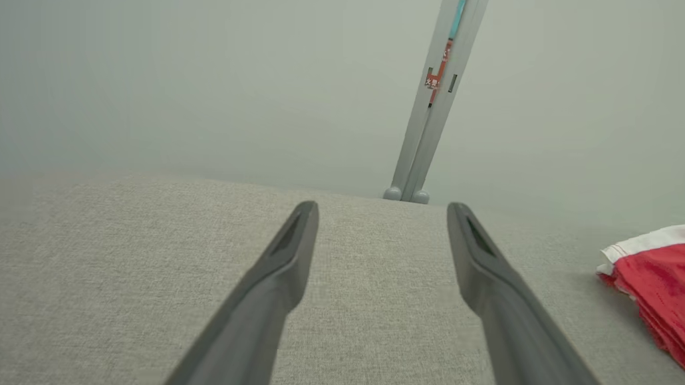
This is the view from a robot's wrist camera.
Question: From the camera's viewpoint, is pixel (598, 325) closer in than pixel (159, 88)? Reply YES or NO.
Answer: YES

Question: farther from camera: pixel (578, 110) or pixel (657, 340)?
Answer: Pixel (578, 110)

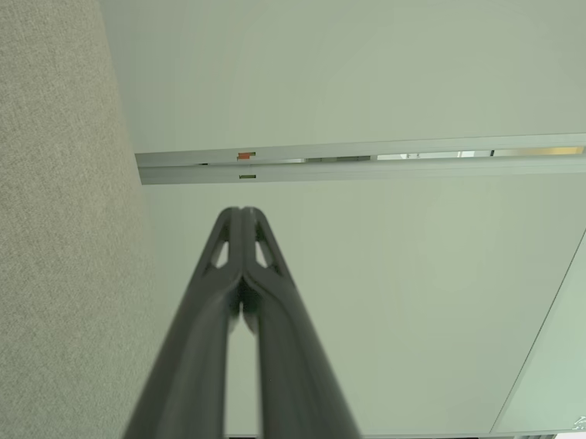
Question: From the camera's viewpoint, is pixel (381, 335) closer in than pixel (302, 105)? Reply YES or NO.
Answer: NO

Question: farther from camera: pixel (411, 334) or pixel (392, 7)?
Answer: Pixel (411, 334)

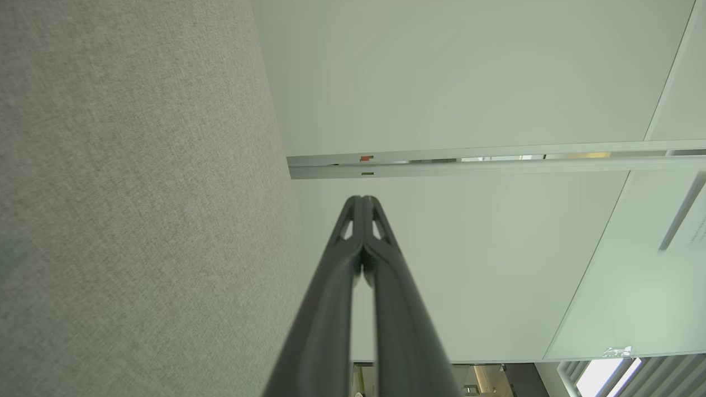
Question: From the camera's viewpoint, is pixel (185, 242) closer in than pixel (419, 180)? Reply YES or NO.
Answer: YES

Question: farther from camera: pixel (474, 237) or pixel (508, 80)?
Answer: Pixel (474, 237)

